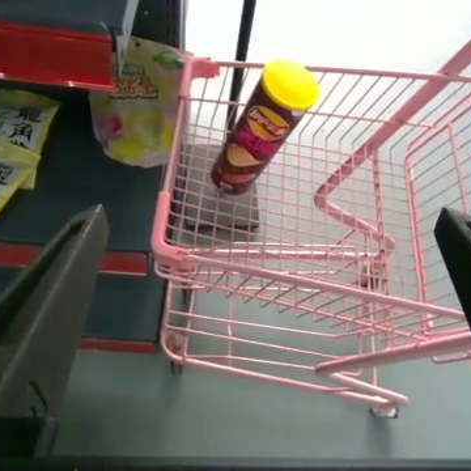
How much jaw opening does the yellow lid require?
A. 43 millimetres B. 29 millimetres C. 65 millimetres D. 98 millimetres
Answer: C
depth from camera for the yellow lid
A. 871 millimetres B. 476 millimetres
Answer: B
